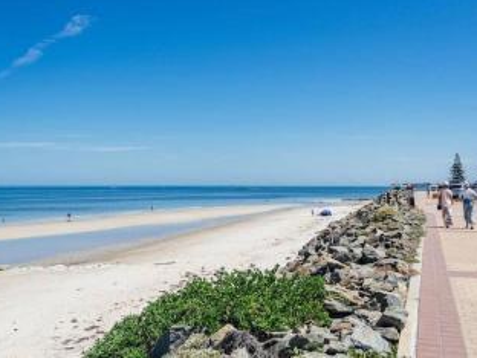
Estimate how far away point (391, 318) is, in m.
7.441
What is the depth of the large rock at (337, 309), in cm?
795.9
